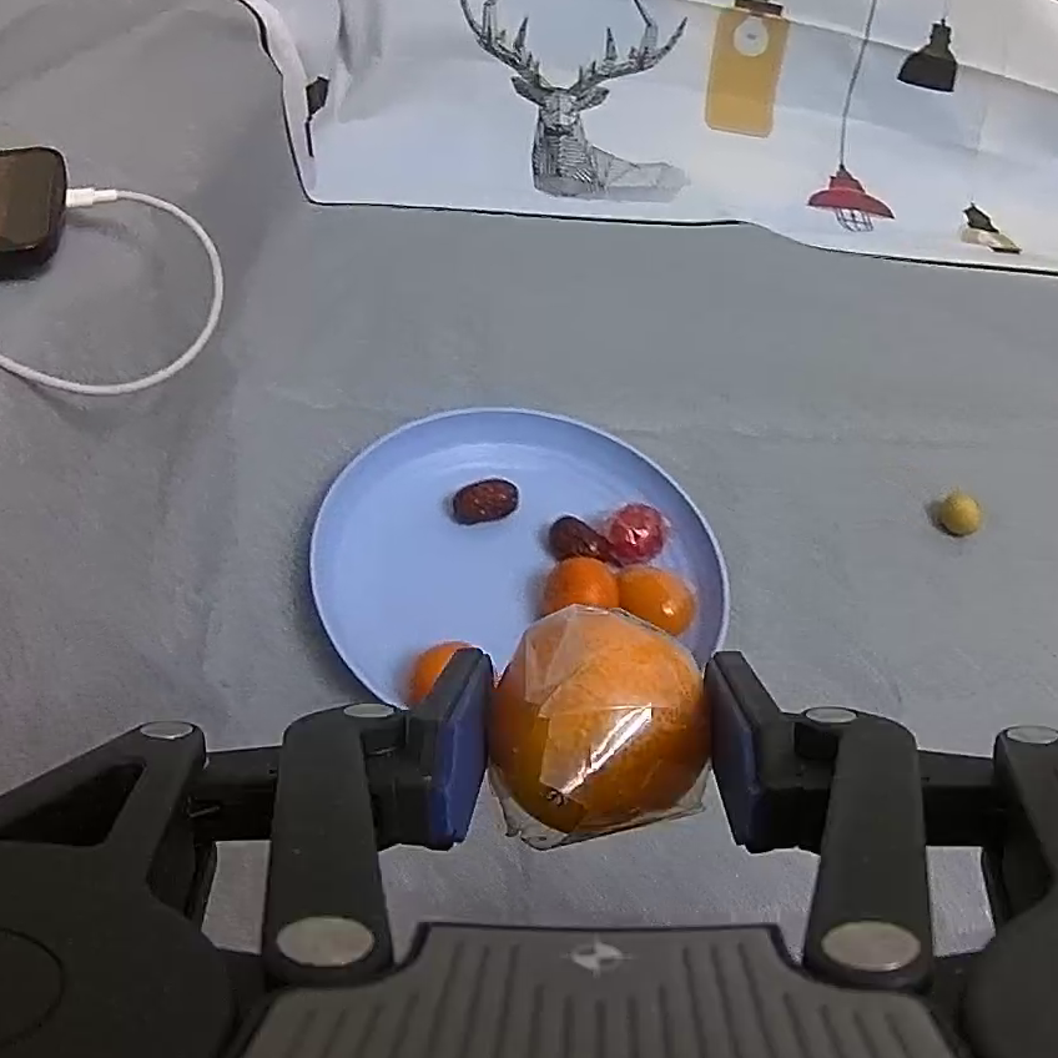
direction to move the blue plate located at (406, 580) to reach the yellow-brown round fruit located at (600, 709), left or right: right
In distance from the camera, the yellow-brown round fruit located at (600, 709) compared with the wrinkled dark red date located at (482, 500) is closer.
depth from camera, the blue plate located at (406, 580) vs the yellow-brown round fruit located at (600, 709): farther
